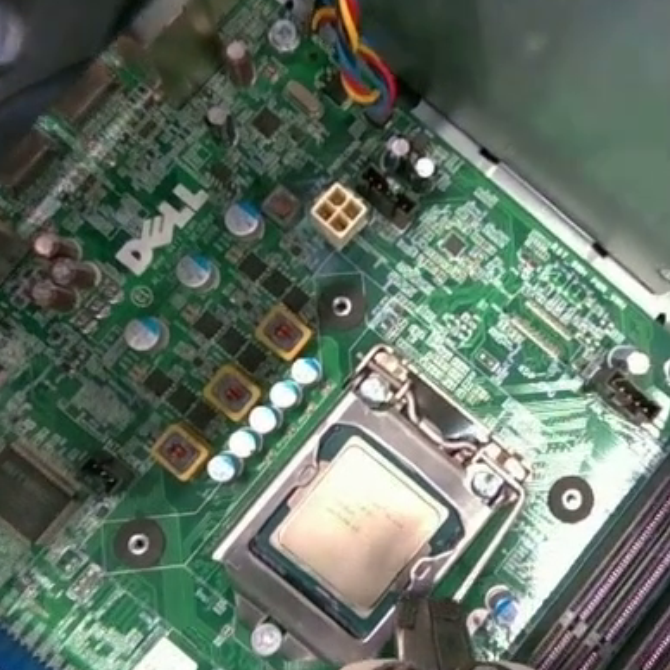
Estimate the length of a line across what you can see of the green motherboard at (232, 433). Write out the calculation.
Actual size ~ 16.2 cm
Opposite edges: (36, 657), (473, 161)
Apparent size = sqrt((473 - 36)**2 + (657 - 161)**2) = 661 px
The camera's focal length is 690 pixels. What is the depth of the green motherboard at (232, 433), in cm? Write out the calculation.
Distance = focal length * actual size / apparent size = 690 * 16.2 / 661 = 16.9 cm
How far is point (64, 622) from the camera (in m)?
0.161
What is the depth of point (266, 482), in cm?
16.4
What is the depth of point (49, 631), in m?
0.161
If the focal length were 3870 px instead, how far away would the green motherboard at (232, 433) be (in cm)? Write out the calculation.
Distance = focal length * actual size / apparent size = 3870 * 16.2 / 661 = 94.8 cm
